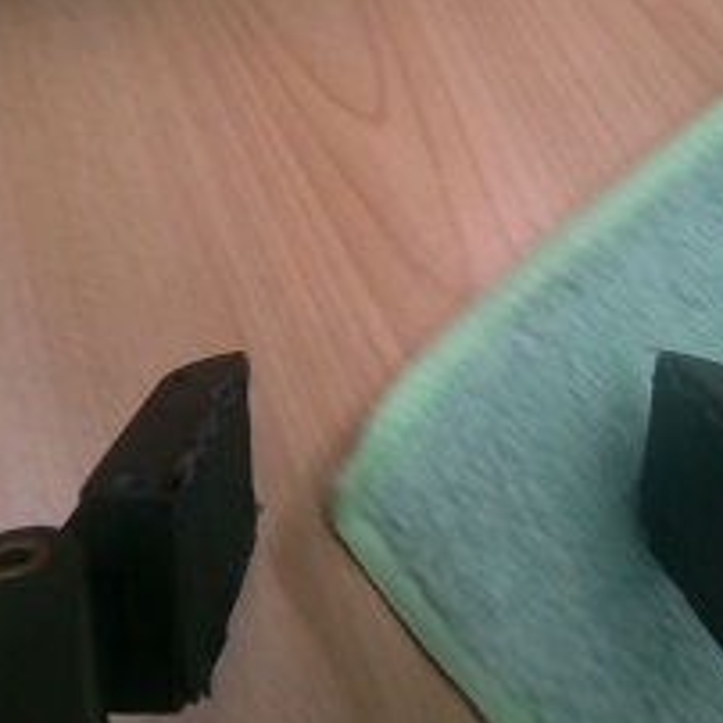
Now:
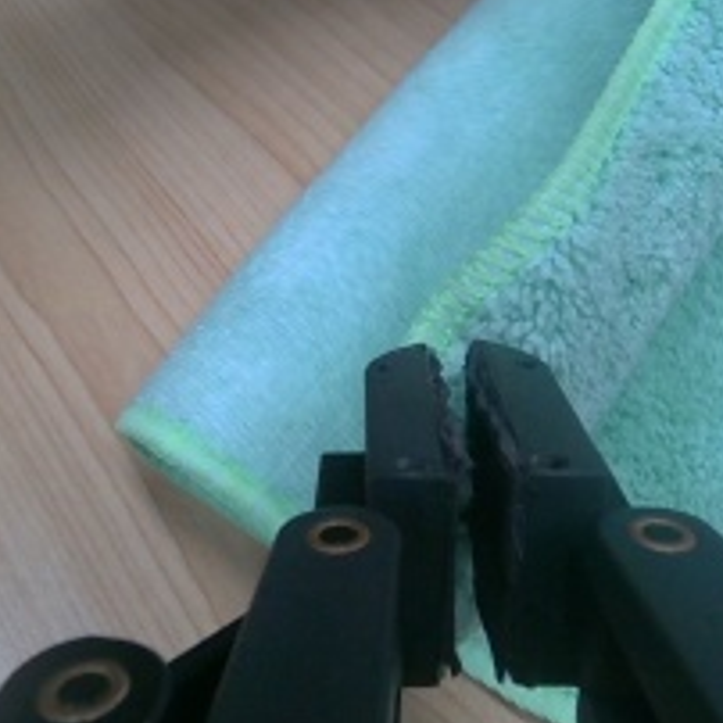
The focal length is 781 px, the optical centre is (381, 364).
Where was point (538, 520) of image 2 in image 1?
on the gripper
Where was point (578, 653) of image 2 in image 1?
on the gripper
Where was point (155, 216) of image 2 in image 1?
out of view
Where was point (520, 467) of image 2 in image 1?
on the gripper
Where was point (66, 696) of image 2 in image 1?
on the gripper
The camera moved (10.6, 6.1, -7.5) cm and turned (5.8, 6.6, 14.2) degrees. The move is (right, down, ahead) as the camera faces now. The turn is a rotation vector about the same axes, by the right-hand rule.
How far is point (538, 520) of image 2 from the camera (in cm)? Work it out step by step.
In image 1: it moves with the camera, so can't triangulate
Depth by eye ≈ 7.5 cm
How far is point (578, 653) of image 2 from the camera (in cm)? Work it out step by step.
In image 1: it moves with the camera, so can't triangulate
Depth by eye ≈ 7.6 cm
